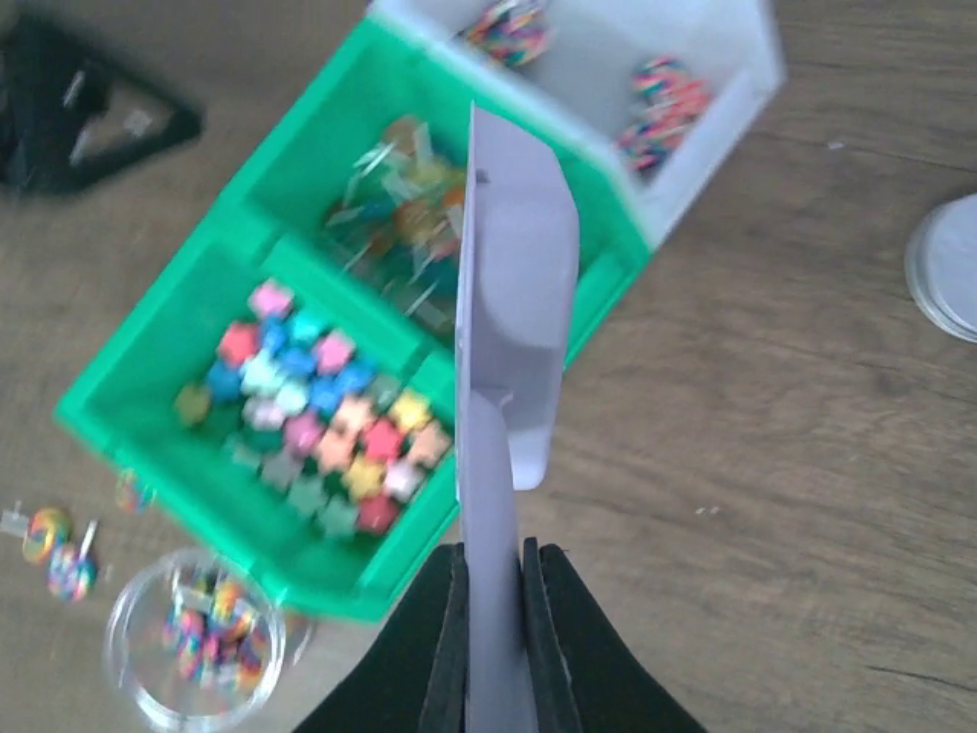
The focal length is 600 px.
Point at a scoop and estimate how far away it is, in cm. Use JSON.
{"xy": [512, 306], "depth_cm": 12.3}
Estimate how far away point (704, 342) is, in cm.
33.9
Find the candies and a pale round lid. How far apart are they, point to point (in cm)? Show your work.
Candies: at (330, 411), depth ≈ 33.1 cm
Pale round lid: at (945, 268), depth ≈ 32.0 cm
Offset across the image ≈ 34.5 cm
Depth offset = 33.1 - 32.0 = 1.1 cm
Total distance = sqrt(offset across the image^2 + depth offset^2) = sqrt(34.5^2 + 1.1^2) = 34.5 cm
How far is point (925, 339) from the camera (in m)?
0.332
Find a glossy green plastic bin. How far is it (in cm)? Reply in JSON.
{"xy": [260, 535], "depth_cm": 28.3}
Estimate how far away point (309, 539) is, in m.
0.315
